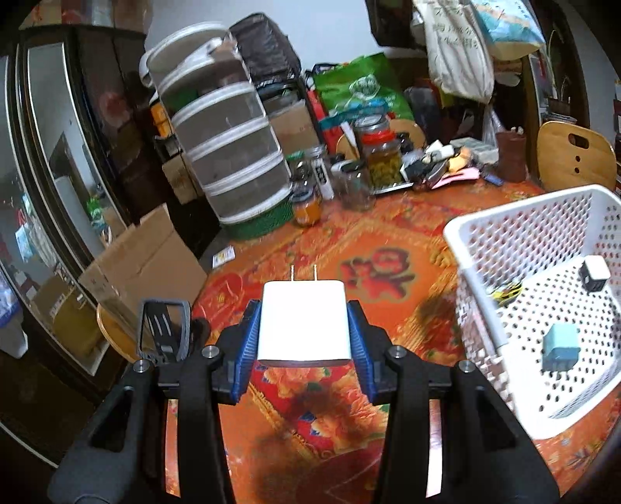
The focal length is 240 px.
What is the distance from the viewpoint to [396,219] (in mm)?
464

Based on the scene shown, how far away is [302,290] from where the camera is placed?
11.2 centimetres

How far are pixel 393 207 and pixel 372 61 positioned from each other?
77.6 centimetres

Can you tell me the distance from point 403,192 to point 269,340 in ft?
1.801

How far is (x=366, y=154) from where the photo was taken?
1.801 feet

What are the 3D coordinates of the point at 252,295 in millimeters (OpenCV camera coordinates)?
(-96, 96, 432)

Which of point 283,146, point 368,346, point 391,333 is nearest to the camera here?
point 368,346

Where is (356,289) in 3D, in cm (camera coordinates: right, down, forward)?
(8.1, 7.0, 35.3)

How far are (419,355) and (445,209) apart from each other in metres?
0.327

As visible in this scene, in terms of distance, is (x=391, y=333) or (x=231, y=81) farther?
(x=231, y=81)

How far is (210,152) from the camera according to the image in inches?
19.71

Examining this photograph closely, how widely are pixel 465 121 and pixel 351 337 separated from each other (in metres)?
1.042

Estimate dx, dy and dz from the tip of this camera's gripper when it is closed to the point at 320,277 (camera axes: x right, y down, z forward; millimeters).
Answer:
(29, 23, 275)

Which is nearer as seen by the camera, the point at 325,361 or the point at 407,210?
the point at 325,361

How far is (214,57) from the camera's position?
15.44 inches

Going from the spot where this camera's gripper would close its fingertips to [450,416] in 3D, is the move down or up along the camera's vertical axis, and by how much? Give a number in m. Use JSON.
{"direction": "down", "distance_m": 0.018}

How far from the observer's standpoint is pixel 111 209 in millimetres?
1180

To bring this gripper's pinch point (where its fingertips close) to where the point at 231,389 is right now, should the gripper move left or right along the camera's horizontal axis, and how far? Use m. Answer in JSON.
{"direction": "left", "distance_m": 0.021}

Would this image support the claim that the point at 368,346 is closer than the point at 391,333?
Yes

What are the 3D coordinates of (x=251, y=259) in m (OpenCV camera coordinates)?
(-0.120, 0.036, 0.539)

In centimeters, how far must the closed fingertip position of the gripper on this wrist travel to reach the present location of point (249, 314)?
3.8

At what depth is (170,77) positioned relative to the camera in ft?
1.286

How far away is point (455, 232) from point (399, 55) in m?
1.357

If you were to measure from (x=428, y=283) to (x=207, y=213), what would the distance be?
109.5cm

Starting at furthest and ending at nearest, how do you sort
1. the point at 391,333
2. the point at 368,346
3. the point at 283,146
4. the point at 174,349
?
the point at 283,146 > the point at 174,349 > the point at 391,333 > the point at 368,346

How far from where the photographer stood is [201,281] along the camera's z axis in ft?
1.674

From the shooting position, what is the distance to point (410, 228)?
0.425m
